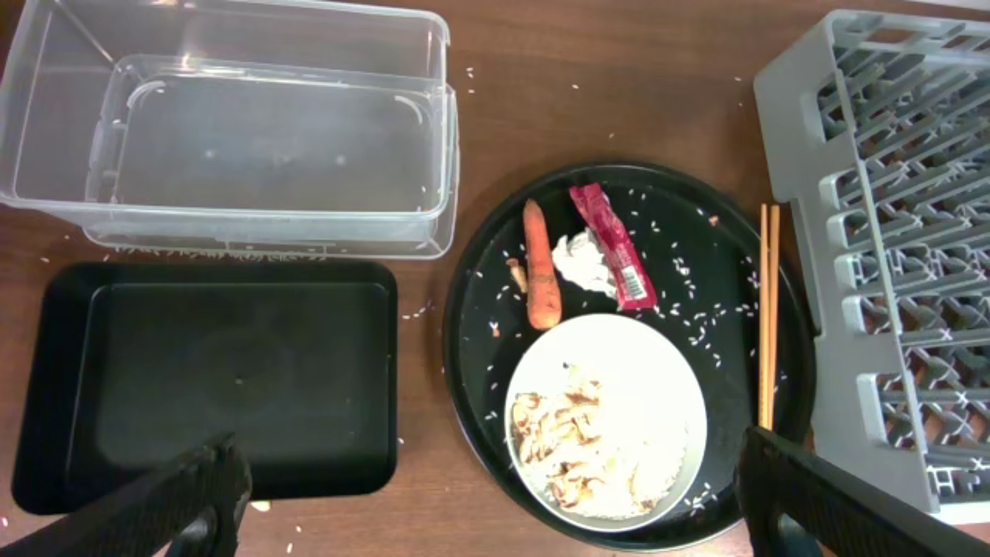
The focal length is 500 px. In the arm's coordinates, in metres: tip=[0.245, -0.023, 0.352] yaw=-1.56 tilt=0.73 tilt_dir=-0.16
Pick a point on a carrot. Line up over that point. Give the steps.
Carrot: at (545, 291)
Going straight down, the gripper lands at: (433, 422)
Gap right in the picture ≈ 0.095 m
Gap up in the picture ≈ 0.116 m
Picture right, in the arm's axes = (cos(yaw), sin(yaw)) = (cos(-1.56), sin(-1.56)) = (0.011, -1.000)
Picture up, in the arm's axes = (-sin(yaw), cos(yaw)) = (1.000, 0.011)
Move = gap right · picture right + gap up · picture up = 0.095 · (0.011, -1.000) + 0.116 · (1.000, 0.011) = (0.117, -0.094) m
Goal = tip + move = (0.245, -0.023) + (0.117, -0.094) = (0.362, -0.117) m
Distance to move = √(0.117² + (-0.094)²) = 0.150 m
Lined up before the move (within 0.02 m)? 0.150 ≥ 0.02, so no
